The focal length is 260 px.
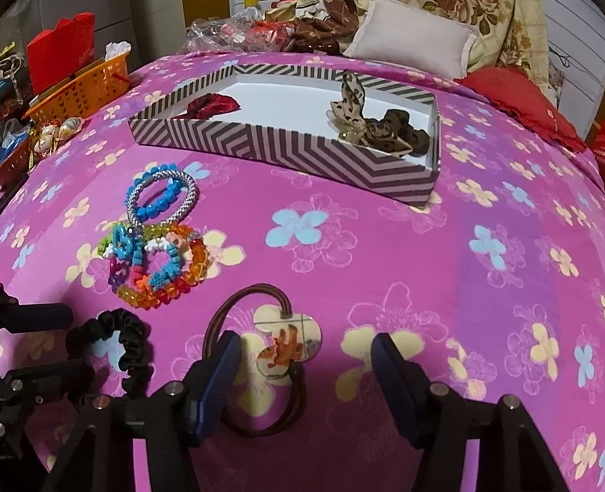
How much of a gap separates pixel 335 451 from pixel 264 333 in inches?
2.64

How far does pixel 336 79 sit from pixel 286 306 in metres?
0.34

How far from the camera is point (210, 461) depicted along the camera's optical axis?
3.26 inches

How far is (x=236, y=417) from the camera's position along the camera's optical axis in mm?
98

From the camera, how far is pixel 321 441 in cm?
9.1

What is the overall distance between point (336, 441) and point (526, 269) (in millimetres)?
184

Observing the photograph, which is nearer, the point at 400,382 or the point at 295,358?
the point at 400,382

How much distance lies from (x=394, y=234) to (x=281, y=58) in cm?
59.2

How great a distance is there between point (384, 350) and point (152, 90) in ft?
2.16

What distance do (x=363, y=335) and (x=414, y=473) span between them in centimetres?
7.7

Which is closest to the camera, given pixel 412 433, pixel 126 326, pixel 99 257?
pixel 412 433

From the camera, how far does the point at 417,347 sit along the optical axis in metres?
0.12

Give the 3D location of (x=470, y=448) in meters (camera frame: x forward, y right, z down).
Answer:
(0.080, 0.085, 0.098)

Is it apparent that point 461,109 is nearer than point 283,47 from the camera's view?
Yes

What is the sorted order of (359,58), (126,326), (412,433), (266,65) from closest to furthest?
1. (412,433)
2. (126,326)
3. (266,65)
4. (359,58)

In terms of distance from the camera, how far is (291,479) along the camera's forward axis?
0.260ft

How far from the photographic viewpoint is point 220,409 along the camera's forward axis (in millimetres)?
76

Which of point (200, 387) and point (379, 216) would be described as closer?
point (200, 387)

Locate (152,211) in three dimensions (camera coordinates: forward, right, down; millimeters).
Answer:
(175, -114, -28)

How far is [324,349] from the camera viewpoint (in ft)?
0.39

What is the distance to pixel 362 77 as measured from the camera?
30.9 centimetres

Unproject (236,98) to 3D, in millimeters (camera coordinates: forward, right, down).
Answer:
(330, -95, -216)

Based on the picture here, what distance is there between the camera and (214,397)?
0.07 metres
